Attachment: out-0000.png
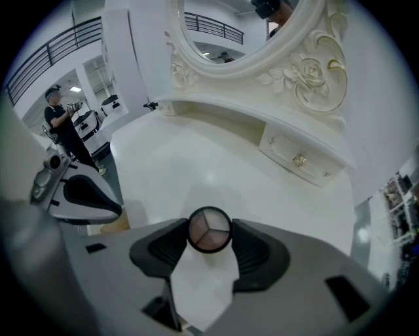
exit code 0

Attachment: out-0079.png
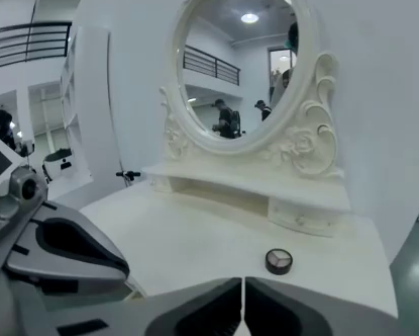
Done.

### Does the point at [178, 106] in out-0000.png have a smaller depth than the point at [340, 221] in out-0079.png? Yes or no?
No

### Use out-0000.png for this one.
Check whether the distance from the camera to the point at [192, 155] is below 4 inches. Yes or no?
No

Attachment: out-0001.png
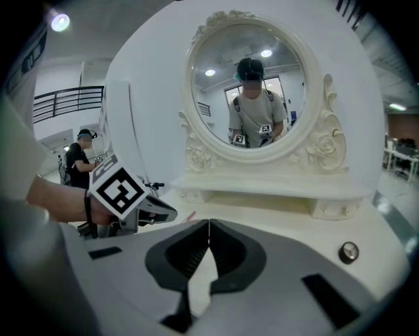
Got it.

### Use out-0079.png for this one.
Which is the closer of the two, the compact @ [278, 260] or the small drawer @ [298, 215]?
compact

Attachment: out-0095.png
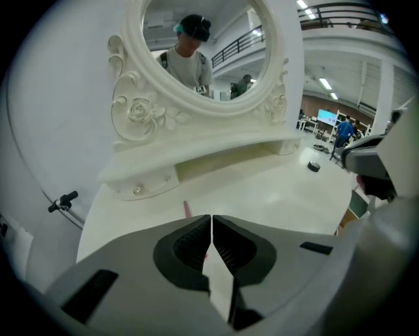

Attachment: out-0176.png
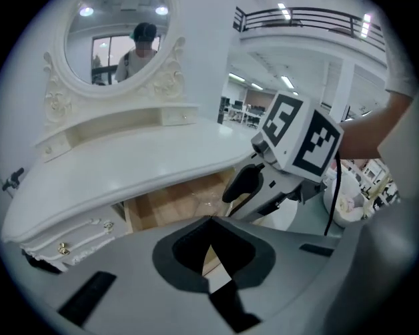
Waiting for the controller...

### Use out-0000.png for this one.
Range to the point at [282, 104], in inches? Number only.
7.7

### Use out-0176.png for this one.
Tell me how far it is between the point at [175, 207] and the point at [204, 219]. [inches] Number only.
8.7

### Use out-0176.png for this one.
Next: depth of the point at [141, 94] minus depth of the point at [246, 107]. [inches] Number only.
-164.9

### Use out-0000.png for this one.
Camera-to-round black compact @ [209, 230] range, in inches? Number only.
3.6

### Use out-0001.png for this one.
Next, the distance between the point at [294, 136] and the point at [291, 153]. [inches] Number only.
2.3

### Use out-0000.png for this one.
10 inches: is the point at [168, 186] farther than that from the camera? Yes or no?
No

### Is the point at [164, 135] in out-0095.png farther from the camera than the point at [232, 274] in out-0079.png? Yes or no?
Yes

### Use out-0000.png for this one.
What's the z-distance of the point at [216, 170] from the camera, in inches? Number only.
7.4

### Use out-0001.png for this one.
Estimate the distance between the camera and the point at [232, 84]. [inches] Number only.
12.5

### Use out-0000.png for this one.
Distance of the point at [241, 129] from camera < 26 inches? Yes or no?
Yes

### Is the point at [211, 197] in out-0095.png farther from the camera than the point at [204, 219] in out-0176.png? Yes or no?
Yes

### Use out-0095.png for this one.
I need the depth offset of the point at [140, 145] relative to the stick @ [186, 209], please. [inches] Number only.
1.8

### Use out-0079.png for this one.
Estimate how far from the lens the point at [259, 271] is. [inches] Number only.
8.2

